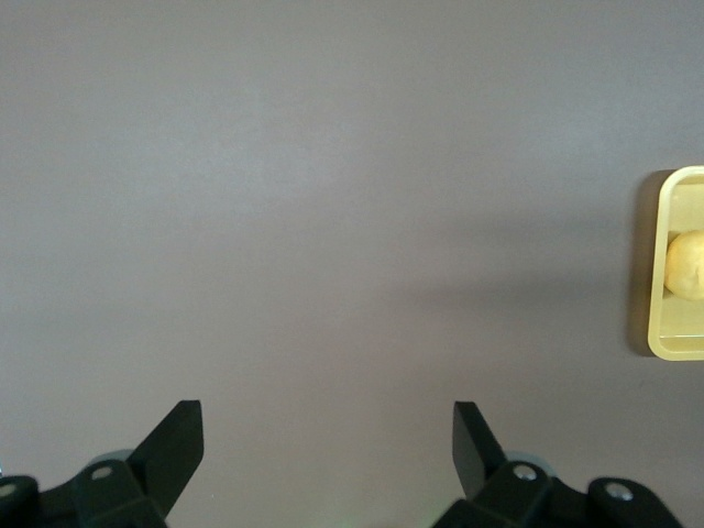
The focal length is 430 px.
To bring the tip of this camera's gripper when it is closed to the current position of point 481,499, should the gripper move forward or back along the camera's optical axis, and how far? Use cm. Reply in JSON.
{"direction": "back", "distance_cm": 7.0}

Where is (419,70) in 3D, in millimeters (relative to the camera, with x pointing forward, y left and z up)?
(565, -85, 263)

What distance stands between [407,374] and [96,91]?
0.607 metres

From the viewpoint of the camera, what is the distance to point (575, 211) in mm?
579

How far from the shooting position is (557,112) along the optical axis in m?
0.559

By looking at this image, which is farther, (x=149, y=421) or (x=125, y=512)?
(x=149, y=421)

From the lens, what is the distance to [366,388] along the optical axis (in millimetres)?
643

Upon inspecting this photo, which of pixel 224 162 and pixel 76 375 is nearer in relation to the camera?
pixel 224 162

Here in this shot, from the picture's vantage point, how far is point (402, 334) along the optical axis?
62.5 cm

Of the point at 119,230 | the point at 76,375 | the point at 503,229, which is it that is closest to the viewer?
the point at 503,229

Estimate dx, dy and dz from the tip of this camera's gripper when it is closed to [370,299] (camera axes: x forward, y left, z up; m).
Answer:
(0.456, -0.032, 0.017)

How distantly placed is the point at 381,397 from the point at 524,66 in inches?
19.77

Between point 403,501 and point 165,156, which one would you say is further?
point 403,501

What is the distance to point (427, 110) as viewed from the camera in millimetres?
572

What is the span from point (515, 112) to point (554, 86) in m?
0.059

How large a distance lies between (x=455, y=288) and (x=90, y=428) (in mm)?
629

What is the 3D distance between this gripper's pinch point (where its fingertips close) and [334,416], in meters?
0.518

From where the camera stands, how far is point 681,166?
559 millimetres

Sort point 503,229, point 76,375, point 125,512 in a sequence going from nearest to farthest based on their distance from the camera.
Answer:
point 125,512, point 503,229, point 76,375

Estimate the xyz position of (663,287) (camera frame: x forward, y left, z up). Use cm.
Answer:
(58.4, -42.6, -2.6)

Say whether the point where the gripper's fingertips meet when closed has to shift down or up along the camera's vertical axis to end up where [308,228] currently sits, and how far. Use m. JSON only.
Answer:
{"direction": "up", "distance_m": 0.120}

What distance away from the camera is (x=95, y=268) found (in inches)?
25.47

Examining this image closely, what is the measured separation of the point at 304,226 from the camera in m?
0.611

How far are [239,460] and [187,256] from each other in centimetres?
33.5

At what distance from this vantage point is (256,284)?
0.631m

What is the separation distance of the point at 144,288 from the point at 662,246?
736 millimetres

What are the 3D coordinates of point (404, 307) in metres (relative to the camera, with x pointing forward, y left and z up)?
(0.618, -0.071, -0.056)
